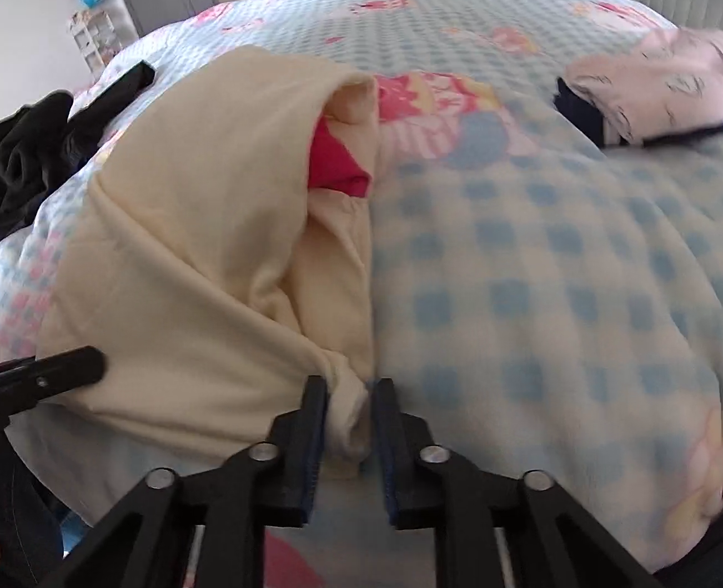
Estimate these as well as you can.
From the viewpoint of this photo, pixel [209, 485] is 7 cm away.
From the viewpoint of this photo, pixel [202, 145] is 13 cm away.
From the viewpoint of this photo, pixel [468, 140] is 18 cm away.
